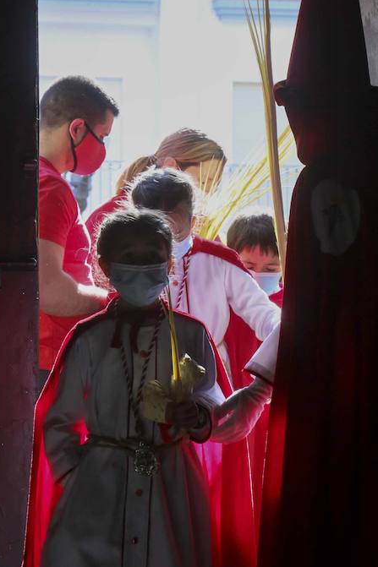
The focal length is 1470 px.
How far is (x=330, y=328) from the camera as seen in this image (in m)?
3.96

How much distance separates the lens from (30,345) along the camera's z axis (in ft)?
15.4

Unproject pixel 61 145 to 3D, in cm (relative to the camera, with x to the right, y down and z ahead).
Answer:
(-45, -49, 523)

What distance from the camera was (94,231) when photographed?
5.35 meters

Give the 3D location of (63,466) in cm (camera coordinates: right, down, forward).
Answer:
(-35, 50, 403)

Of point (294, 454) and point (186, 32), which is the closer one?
point (294, 454)

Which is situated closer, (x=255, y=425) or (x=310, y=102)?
(x=310, y=102)

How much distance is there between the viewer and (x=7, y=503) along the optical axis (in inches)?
183

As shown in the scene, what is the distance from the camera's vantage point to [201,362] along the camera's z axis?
13.6ft

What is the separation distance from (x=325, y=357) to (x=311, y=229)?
358 mm

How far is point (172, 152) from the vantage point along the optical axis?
5413mm

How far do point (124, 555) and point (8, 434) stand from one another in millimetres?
826

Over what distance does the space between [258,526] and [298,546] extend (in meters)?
0.39

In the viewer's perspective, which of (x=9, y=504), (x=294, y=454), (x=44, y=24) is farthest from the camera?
(x=44, y=24)

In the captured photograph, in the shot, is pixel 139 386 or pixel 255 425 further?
pixel 255 425

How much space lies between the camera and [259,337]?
16.1 feet

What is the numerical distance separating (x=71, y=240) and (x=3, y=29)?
92 centimetres

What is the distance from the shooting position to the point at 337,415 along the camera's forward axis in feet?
12.8

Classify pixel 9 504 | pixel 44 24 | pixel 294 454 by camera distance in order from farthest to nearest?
pixel 44 24 → pixel 9 504 → pixel 294 454

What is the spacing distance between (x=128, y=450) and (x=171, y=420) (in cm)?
19

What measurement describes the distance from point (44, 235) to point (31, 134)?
40 centimetres

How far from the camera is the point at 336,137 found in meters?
4.04

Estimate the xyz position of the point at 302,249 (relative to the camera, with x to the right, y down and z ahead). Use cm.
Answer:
(31, -9, 404)
